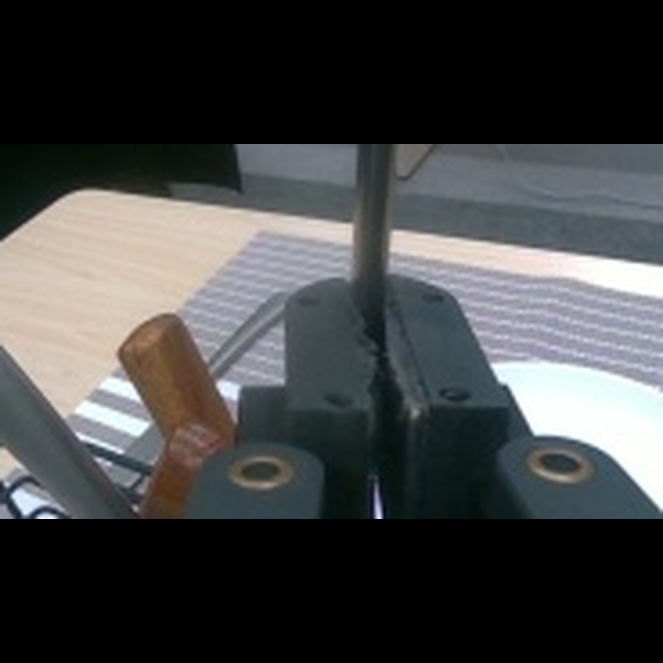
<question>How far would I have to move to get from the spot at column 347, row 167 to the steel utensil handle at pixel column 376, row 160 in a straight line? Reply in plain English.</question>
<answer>Straight-line distance, the spot at column 347, row 167 to the steel utensil handle at pixel column 376, row 160: 1.95m.</answer>
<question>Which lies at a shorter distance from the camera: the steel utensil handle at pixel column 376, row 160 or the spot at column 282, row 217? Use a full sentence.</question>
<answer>In the comparison between the steel utensil handle at pixel column 376, row 160 and the spot at column 282, row 217, the closer to the camera is the steel utensil handle at pixel column 376, row 160.</answer>
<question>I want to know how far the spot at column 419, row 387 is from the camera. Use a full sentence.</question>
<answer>The spot at column 419, row 387 sits 0.08m from the camera.</answer>
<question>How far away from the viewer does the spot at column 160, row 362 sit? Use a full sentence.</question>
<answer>The range from the camera to the spot at column 160, row 362 is 0.16m.</answer>
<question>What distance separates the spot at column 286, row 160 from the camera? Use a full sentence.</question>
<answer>The depth of the spot at column 286, row 160 is 2.08m.</answer>
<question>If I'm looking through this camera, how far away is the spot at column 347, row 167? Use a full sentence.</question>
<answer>The range from the camera to the spot at column 347, row 167 is 2.00m.</answer>
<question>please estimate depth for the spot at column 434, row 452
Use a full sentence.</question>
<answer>The estimated depth of the spot at column 434, row 452 from the camera is 0.08m.</answer>
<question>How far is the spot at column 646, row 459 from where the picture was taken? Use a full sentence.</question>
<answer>The spot at column 646, row 459 has a depth from the camera of 0.37m.</answer>
